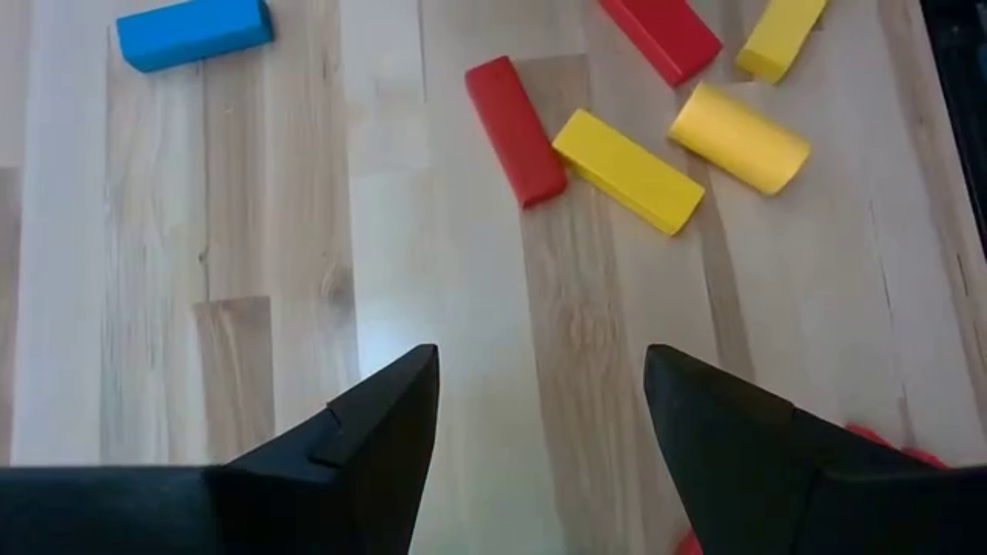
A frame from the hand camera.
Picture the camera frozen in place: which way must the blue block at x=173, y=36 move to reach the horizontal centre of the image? Right.
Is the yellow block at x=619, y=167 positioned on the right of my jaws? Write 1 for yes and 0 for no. 1
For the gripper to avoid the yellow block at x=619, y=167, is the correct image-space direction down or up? Down.
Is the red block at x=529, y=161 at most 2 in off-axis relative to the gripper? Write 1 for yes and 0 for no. 1
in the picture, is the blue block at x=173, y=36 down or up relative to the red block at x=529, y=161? Up.
